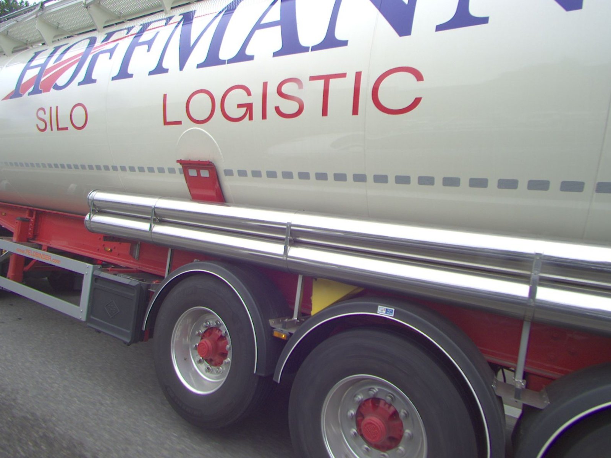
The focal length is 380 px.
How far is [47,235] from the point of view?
4734 millimetres

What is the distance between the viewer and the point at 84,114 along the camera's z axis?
3.50 m

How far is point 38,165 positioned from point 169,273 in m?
2.13

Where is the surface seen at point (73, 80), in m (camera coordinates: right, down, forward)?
(-2.26, -1.39, 3.62)

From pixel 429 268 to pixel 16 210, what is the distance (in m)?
5.51

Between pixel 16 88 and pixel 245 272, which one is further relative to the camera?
pixel 16 88

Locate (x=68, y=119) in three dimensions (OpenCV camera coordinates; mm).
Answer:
(-2340, -1041, 3665)

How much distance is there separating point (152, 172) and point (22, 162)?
7.51 ft

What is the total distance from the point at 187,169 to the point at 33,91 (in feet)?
8.08

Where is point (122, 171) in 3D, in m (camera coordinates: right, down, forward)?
(-1.70, -0.51, 3.45)

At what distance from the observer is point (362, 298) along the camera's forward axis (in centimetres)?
258

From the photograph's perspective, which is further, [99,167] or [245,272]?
[99,167]

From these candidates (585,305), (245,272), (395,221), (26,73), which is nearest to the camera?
(585,305)

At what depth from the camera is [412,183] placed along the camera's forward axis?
2237mm

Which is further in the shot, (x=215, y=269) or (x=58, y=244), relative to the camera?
(x=58, y=244)

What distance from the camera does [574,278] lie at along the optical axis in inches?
65.2

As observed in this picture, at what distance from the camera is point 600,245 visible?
6.15ft

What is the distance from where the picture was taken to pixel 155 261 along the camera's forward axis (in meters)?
3.68

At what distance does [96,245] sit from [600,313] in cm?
442

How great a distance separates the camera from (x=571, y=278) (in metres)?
1.68

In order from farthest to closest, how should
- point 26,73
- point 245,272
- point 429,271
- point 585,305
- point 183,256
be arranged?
point 26,73 > point 429,271 > point 183,256 > point 245,272 > point 585,305

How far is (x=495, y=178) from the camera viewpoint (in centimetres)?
190

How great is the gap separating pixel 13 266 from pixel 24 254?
982 mm
